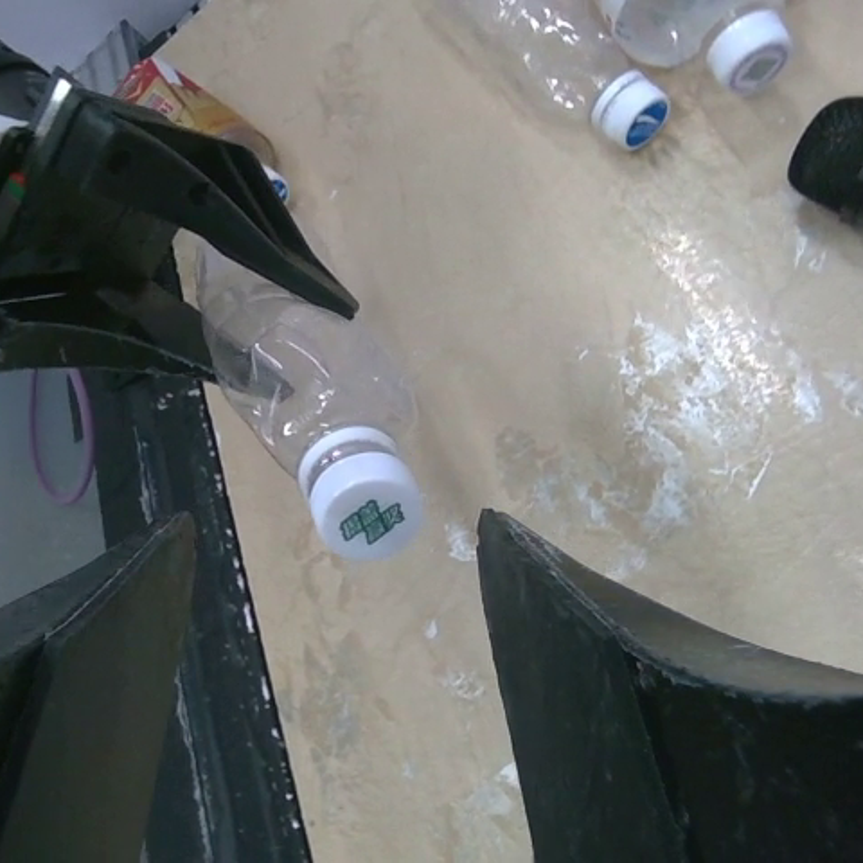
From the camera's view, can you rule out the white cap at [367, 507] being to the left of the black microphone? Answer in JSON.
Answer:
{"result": "no"}
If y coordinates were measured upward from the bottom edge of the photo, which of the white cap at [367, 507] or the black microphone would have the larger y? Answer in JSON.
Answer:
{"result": "the black microphone"}
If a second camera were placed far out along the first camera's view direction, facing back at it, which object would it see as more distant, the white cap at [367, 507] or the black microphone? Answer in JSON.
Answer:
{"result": "the white cap"}
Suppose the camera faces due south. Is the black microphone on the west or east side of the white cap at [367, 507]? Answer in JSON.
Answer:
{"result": "west"}
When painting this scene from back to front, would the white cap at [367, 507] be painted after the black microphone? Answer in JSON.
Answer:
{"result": "yes"}
